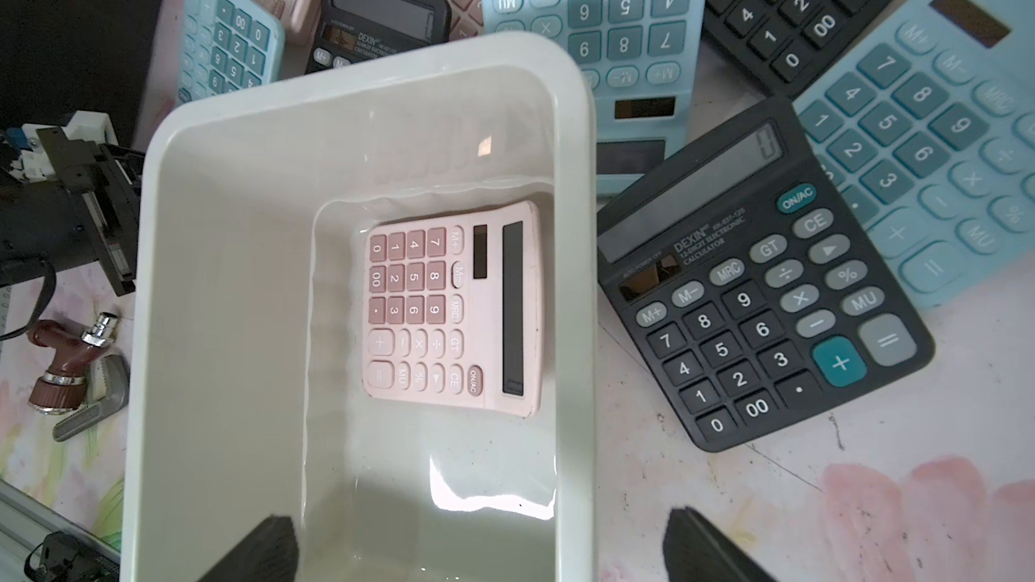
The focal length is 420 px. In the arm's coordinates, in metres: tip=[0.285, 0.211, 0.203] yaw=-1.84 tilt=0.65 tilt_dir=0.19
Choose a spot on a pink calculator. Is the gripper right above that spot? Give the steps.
Pink calculator: pixel (447, 309)
Spot straight below the gripper: (570, 414)
Offset right in the picture ≈ -0.077 m
Offset up in the picture ≈ 0.064 m
Picture right, in the arm's axes = (cos(yaw), sin(yaw)) = (cos(-1.84), sin(-1.84)) = (-0.266, -0.964)
Picture up, in the arm's axes = (-sin(yaw), cos(yaw)) = (0.964, -0.266)
Move = offset right * picture right + offset up * picture up = -0.077 * (-0.266, -0.964) + 0.064 * (0.964, -0.266) = (0.082, 0.057) m
New position = tip + move = (0.285, 0.211) + (0.082, 0.057) = (0.367, 0.268) m
Distance to move = sqrt(0.082^2 + 0.057^2) = 0.100 m
Lined up (within 0.02 m)? 0.100 >= 0.02, so no
